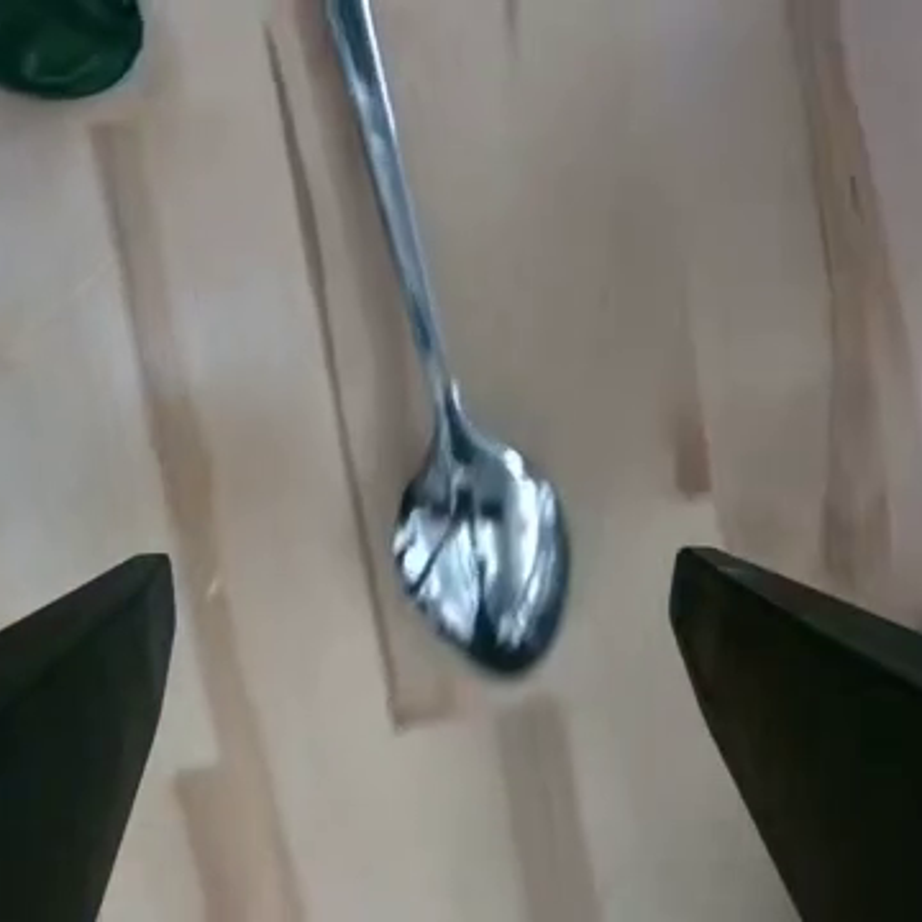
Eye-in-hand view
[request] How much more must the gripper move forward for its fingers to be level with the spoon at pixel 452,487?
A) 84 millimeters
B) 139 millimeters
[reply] A
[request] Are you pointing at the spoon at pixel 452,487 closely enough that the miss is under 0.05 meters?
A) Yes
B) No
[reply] A
